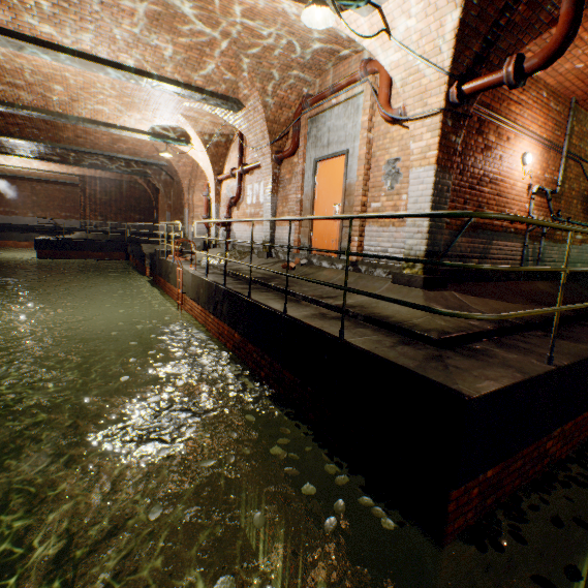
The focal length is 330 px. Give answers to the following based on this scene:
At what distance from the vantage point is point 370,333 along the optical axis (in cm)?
386

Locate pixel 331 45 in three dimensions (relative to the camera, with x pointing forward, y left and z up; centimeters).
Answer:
(621, -73, 478)

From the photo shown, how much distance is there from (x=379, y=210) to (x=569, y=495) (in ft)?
16.1

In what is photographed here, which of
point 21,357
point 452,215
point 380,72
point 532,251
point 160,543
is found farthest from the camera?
point 21,357

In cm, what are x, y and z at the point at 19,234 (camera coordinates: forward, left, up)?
(2826, 2261, 504)

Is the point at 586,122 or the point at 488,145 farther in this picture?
the point at 586,122

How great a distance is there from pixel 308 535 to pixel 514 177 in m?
7.07

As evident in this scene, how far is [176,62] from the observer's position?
7005 millimetres

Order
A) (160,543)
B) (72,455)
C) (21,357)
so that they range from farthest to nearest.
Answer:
(21,357), (72,455), (160,543)

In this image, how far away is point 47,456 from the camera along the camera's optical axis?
9.54 metres

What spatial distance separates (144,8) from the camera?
565 cm

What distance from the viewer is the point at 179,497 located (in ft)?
24.5

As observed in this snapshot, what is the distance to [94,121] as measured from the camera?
36.1 feet

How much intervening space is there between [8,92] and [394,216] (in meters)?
12.2

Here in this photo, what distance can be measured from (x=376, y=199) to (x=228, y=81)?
4.68 m

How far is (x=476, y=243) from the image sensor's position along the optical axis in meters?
5.98

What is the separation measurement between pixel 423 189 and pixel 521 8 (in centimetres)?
245

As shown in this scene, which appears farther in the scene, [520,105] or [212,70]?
[212,70]

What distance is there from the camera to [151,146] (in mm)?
15050

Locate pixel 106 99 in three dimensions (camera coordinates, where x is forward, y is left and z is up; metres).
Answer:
(9.89, 5.50, 5.77)

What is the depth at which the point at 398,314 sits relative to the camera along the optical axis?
172 inches

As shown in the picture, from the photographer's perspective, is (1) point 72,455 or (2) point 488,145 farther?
(1) point 72,455

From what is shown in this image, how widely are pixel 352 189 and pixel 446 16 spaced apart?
298cm
